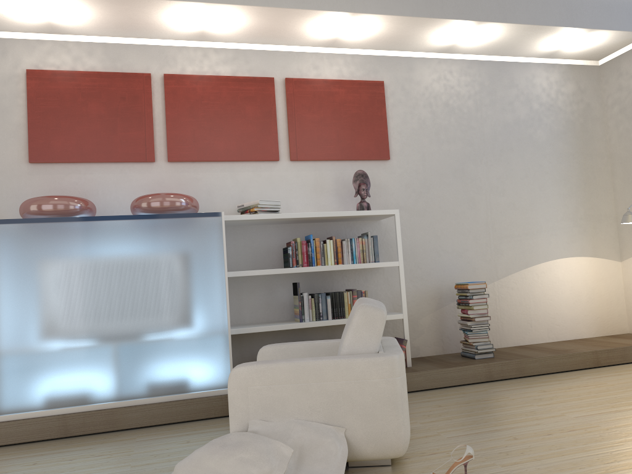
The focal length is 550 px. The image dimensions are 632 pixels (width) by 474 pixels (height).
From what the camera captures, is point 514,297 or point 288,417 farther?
point 514,297

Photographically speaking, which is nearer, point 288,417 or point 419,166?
point 288,417

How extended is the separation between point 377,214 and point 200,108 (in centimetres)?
186

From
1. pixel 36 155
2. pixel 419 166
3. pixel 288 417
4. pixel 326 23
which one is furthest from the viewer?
pixel 419 166

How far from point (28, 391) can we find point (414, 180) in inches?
149

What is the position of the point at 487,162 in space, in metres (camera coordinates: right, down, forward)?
(1.80, -0.78, 5.72)

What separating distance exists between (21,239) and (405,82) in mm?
3784

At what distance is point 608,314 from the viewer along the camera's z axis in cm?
594

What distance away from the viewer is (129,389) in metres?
3.97

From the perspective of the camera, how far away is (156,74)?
4.90 m

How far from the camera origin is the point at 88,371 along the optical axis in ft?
12.8

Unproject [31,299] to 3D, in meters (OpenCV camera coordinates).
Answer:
(-2.00, 0.44, 3.86)

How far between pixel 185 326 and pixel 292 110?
2269mm

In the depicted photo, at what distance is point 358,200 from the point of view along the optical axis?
530 centimetres

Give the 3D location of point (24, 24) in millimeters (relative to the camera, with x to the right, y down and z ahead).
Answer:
(-2400, -1750, 4504)

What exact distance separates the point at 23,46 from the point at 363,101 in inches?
120

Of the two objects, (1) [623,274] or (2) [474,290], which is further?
(1) [623,274]

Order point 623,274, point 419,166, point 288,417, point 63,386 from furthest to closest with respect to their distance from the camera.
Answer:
1. point 623,274
2. point 419,166
3. point 63,386
4. point 288,417

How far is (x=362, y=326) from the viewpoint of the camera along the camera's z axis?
2.91m

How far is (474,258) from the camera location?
5577mm

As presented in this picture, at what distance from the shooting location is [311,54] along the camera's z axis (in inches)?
209

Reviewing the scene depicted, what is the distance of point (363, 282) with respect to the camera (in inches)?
206

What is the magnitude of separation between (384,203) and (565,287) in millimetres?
2211
